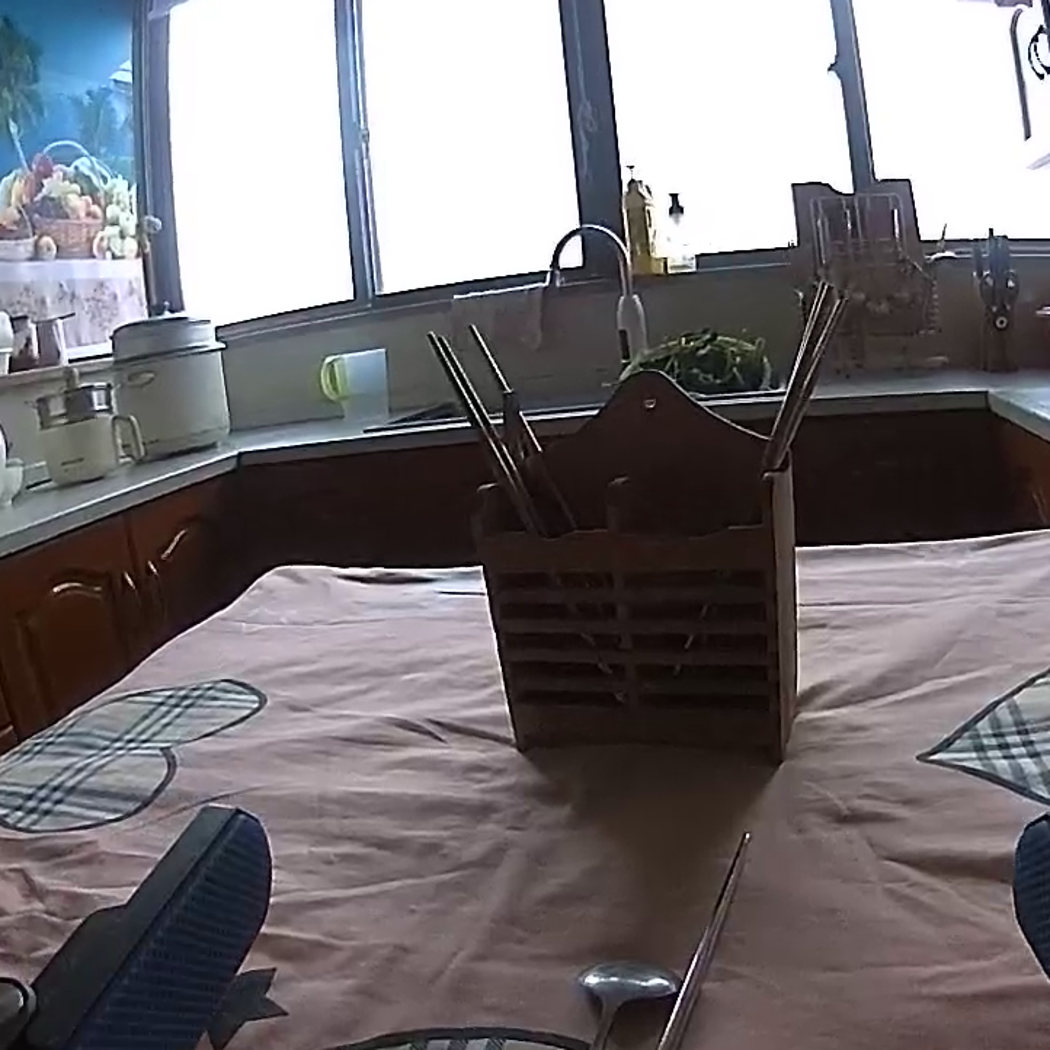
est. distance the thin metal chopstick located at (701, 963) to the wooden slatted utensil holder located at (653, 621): 179 millimetres
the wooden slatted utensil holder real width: 150 millimetres
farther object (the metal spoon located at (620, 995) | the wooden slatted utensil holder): The wooden slatted utensil holder
